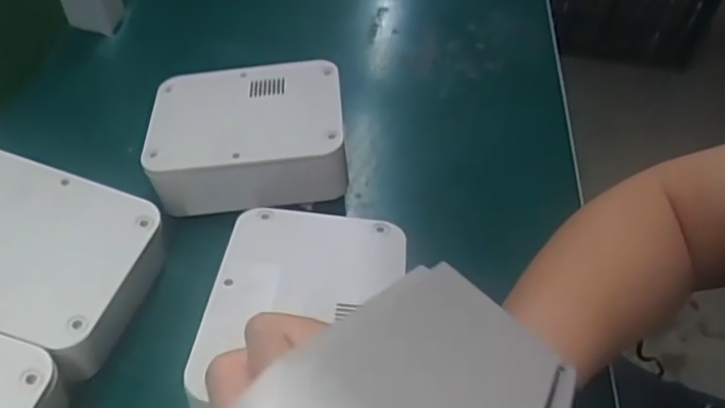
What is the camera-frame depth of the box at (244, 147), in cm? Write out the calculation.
Edge pixels: (140, 155), (344, 133)
True size parallel to the image plane ≈ 14.0 cm
Apparent size = sqrt((344 - 140)^2 + (155 - 133)^2) = 205 px
Focal length ≈ 600 px
Distance from the camera = focal length * true size / apparent size = 600 * 14.0 / 205 = 41.0 cm
